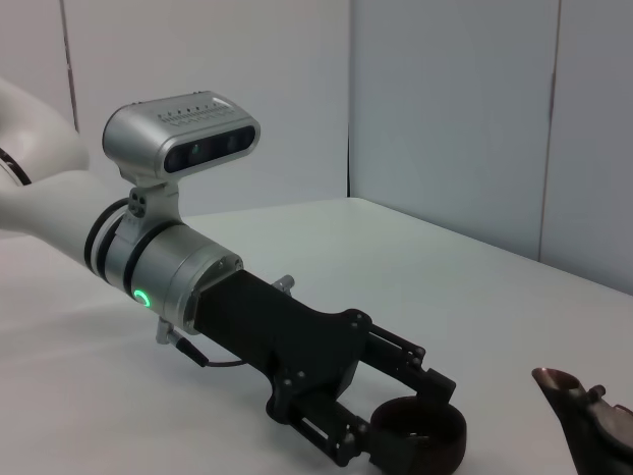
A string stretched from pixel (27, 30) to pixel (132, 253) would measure 19.0 inches.
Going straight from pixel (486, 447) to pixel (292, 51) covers 25.6 inches.
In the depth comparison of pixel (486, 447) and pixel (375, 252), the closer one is pixel (486, 447).
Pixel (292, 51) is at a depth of 34.2 inches.
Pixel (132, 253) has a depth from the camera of 14.3 inches.
